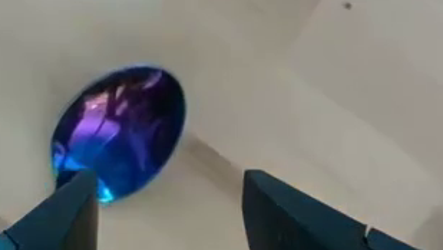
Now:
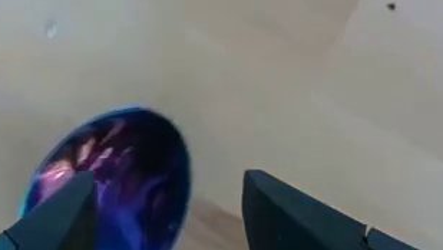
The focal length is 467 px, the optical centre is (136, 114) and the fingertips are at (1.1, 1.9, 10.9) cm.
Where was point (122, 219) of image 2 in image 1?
[134, 142]
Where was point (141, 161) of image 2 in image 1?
[151, 107]
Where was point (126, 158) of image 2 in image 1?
[140, 101]
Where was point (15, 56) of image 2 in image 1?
[54, 11]
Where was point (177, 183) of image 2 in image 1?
[175, 122]
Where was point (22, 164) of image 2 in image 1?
[54, 96]
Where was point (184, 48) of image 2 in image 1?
[188, 19]
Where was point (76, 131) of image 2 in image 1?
[102, 78]
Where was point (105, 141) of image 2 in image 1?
[124, 91]
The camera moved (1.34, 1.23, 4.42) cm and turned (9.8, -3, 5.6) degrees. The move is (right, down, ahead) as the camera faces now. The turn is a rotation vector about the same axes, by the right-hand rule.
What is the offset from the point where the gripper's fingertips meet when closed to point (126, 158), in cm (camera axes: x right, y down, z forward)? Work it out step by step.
Same point in image 1: (140, 101)
Lens distortion: small
Without the rotation = (140, 101) rotated by (-9.8, 3, -5.6) degrees = (167, 180)
Shift in x = 167 − 126 = 41 px
Pixels from centre = 167 − 136 = 31 px
Depth = (focal length × move right − pixels from centre × move ahead) ÷ shift = (467 × 1.34 − 31 × 4.42) ÷ 41 = (625.78 − 137.02) ÷ 41 = 488.76 ÷ 41 = 11.9 cm
Right of the camera = (x − centre x) × depth ÷ focal length = (126 − 136) × 11.9 ÷ 467 = -0.3 cm
Down from the camera = (y − centre y) × depth ÷ focal length = (158 − 114) × 11.9 ÷ 467 = 1.1 cm
Offset = (right, down, depth) − fingertips = (-0.3, 1.1, 11.9) − (1.1, 1.9, 10.9) = (-1.4, -0.8, 1.0) cm
Between the fingers? maybe
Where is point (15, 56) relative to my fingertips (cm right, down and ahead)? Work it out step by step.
Same point in image 1: (54, 11)
Lens distortion: small
Without the rotation = (54, 11) rotated by (-9.8, 3, -5.6) degrees = (75, 100)
Shift in x = 75 − 15 = 60 px
Pixels from centre = 75 − 136 = -61 px
Depth = (focal length × move right − pixels from centre × move ahead) ÷ shift = (467 × 1.34 − (-61) × 4.42) ÷ 60 = (625.78 − (-269.62)) ÷ 60 = 895.4 ÷ 60 = 14.9 cm
Right of the camera = (x − centre x) × depth ÷ focal length = (15 − 136) × 14.9 ÷ 467 = -3.9 cm
Down from the camera = (y − centre y) × depth ÷ focal length = (56 − 114) × 14.9 ÷ 467 = -1.9 cm
Offset = (right, down, depth) − fingertips = (-3.9, -1.9, 14.9) − (1.1, 1.9, 10.9) = (-5.0, -3.8, 4.0) cm
Between the fingers? no
